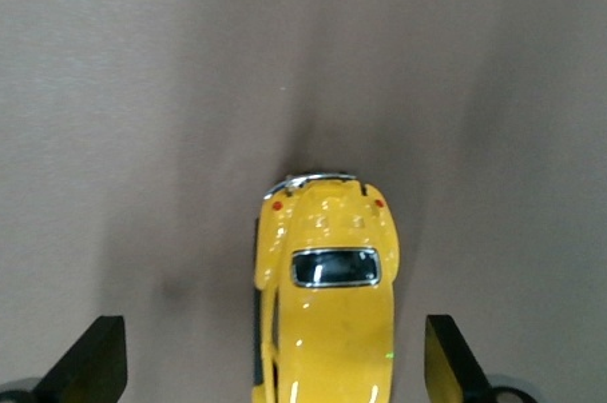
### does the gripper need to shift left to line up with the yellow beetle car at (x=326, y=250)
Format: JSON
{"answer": false}

